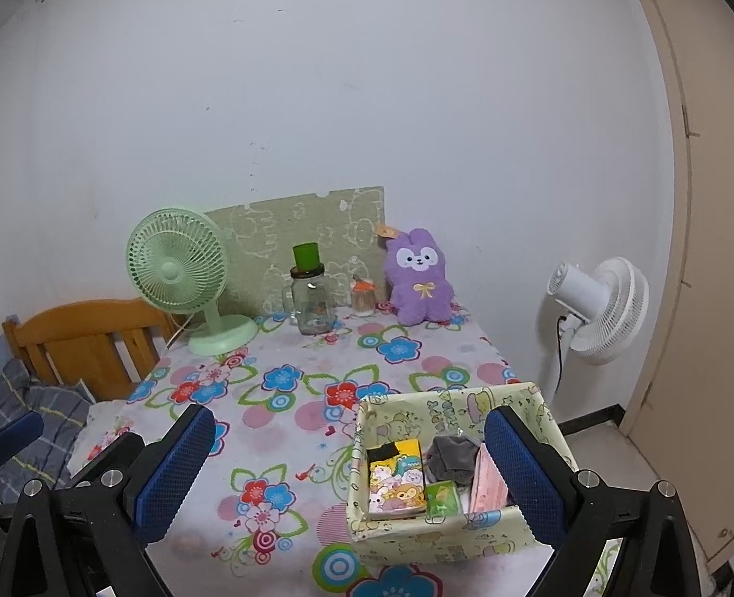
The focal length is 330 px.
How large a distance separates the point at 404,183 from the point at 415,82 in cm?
25.3

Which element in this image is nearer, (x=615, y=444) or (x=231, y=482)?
(x=231, y=482)

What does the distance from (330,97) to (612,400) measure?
1514 millimetres

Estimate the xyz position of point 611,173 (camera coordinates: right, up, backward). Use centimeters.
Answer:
(73.8, 38.4, -72.2)

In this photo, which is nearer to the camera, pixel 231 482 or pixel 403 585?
pixel 403 585

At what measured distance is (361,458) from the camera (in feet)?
0.860

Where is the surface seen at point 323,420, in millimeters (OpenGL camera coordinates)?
(-61, -173, -439)

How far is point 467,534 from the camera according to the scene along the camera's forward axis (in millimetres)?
190

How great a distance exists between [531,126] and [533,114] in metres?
0.034

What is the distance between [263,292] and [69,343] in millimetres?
756

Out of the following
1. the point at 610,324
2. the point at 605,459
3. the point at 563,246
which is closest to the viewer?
the point at 610,324

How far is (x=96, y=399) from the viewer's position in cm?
82.4

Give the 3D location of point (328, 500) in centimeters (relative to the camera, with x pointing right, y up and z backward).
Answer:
(-4.0, -22.4, -31.2)

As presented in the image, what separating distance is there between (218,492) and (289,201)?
2.006 feet

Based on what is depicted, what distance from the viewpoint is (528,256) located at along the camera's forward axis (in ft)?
2.650

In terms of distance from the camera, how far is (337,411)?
45.4cm

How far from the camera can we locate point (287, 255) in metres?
0.765

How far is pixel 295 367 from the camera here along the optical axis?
0.572 meters

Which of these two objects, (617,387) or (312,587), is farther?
(617,387)

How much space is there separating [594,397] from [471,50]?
1.293 meters

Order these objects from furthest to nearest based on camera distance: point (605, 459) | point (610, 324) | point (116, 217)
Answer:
point (605, 459) > point (116, 217) > point (610, 324)

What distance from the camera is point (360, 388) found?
50.2cm

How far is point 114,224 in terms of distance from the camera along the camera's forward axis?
0.676 metres
